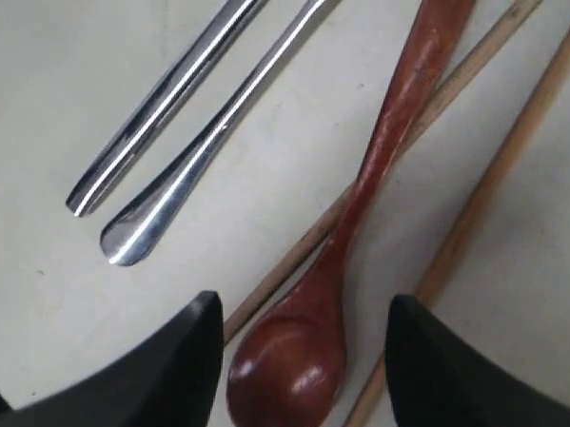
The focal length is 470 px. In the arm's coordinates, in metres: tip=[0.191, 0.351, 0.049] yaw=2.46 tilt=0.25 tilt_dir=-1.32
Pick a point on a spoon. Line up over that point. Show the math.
Spoon: pixel (299, 380)
Spot straight below the gripper: (321, 277)
Offset right in the picture ≈ -0.005 m
Offset up in the picture ≈ -0.034 m
Picture right, in the arm's axes = (cos(yaw), sin(yaw)) = (cos(2.46), sin(2.46)) = (-0.777, 0.630)
Picture up, in the arm's axes = (-sin(yaw), cos(yaw)) = (-0.630, -0.777)
Move = offset right × picture right + offset up × picture up = -0.005 × (-0.777, 0.630) + (-0.034) × (-0.630, -0.777) = (0.025, 0.023) m
Target = tip + move = (0.191, 0.351) + (0.025, 0.023) = (0.216, 0.374) m
Distance to move = √(0.025² + 0.023²) = 0.034 m
Lined up before the move (within 0.02 m)? 0.034 ≥ 0.02, so no
